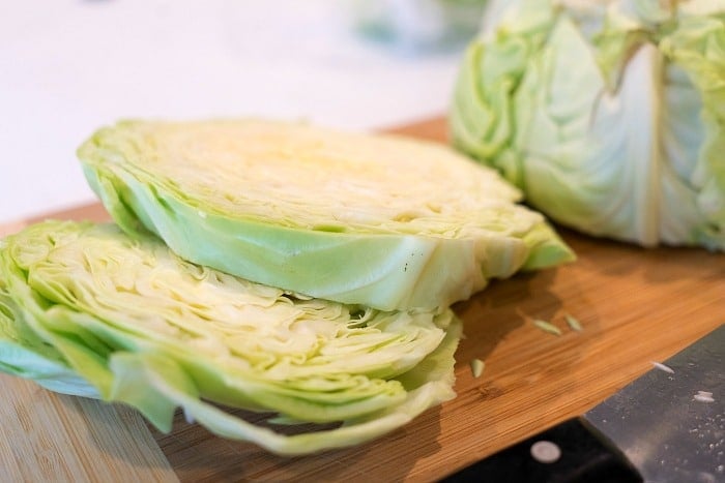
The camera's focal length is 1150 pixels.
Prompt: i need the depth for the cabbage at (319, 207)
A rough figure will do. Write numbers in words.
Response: thirty-nine centimetres

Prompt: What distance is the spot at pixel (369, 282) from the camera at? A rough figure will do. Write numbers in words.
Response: thirty-seven centimetres

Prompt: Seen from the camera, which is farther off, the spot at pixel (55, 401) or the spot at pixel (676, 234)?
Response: the spot at pixel (676, 234)

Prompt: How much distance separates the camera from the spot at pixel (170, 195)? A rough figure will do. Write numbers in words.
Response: thirty-eight centimetres

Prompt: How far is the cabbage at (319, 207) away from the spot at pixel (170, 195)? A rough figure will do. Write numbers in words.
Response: five centimetres

